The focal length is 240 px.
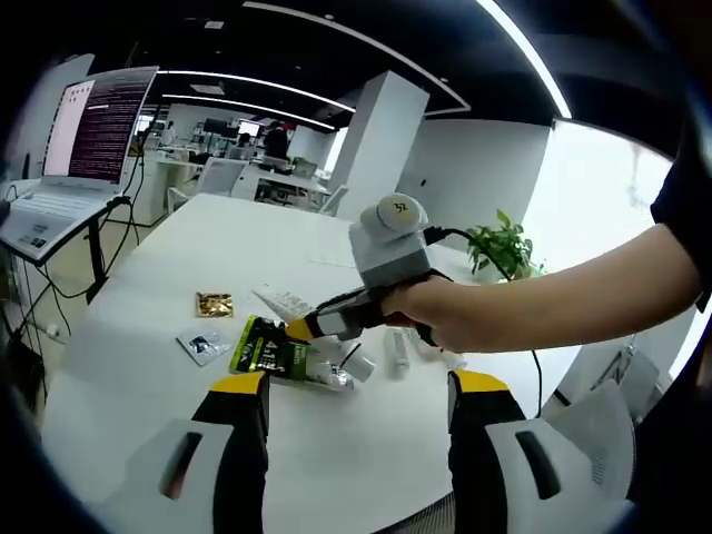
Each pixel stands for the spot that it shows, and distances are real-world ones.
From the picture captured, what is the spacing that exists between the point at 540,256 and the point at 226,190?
312.7 cm

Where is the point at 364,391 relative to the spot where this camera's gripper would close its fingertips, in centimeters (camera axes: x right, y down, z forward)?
(0.8, 11.5, 15.9)

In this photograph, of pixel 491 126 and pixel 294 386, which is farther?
pixel 491 126

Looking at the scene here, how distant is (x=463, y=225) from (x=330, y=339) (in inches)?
121.69

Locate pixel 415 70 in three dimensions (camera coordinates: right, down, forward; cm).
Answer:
(74.4, -266.1, 230.0)

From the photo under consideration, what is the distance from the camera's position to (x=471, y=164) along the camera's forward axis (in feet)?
9.411

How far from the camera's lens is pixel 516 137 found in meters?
2.218

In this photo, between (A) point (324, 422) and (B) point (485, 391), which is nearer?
(B) point (485, 391)

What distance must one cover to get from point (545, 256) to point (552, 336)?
8.470 ft

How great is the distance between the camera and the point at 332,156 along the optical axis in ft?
18.045

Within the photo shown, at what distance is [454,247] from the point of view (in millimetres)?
2987

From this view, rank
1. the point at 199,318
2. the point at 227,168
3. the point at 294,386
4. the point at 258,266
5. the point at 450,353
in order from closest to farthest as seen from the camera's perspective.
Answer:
the point at 294,386 → the point at 199,318 → the point at 450,353 → the point at 258,266 → the point at 227,168

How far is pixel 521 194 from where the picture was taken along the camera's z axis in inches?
87.10

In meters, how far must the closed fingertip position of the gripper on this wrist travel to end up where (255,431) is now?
0.072

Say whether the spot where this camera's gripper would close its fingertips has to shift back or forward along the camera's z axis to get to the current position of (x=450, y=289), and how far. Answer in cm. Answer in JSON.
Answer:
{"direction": "forward", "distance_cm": 6.0}

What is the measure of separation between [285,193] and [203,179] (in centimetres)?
232.8

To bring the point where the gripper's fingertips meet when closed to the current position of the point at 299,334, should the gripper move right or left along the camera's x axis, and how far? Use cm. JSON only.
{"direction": "left", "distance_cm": 6.5}

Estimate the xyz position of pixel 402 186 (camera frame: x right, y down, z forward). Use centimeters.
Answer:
(76.5, -148.6, 411.8)

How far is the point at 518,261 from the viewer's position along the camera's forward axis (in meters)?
0.907

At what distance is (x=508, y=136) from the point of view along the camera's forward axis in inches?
91.38

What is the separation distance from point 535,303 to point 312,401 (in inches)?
9.99

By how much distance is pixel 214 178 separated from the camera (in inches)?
55.53

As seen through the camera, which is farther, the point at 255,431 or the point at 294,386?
the point at 294,386

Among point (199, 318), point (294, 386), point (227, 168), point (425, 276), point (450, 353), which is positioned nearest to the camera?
point (425, 276)

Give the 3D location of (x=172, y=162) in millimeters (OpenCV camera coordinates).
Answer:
(-1853, -1029, 1600)

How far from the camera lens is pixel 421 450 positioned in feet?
0.693

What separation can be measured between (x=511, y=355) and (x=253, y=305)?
23.55 inches
